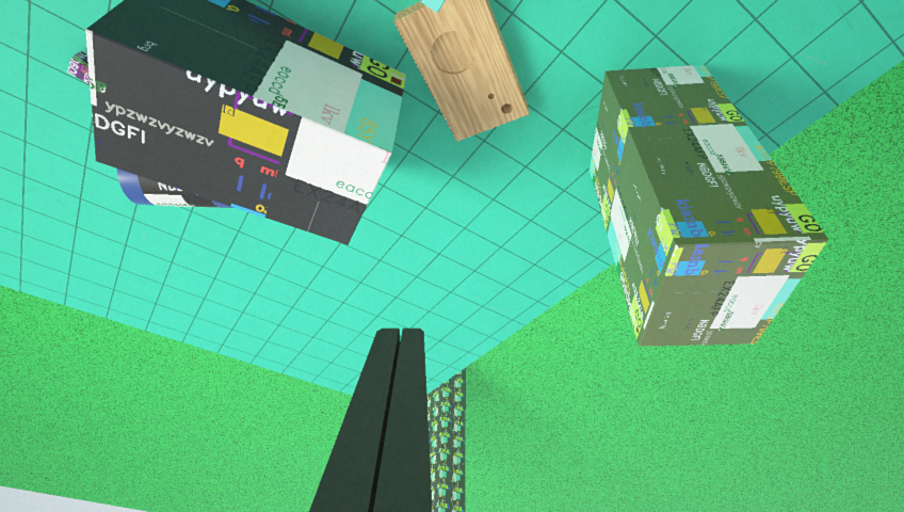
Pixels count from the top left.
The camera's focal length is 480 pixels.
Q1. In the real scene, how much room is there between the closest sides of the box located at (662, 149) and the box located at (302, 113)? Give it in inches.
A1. 5.5

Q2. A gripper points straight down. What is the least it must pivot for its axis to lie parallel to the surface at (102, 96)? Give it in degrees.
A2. 90

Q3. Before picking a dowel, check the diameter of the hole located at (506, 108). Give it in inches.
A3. 0.3

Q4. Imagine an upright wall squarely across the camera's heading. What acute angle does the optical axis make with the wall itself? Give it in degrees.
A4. 47

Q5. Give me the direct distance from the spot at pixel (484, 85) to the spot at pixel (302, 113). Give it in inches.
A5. 5.2

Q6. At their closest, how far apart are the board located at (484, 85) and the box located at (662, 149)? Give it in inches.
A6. 2.1

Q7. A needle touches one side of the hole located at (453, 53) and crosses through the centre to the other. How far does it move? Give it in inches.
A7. 1.1

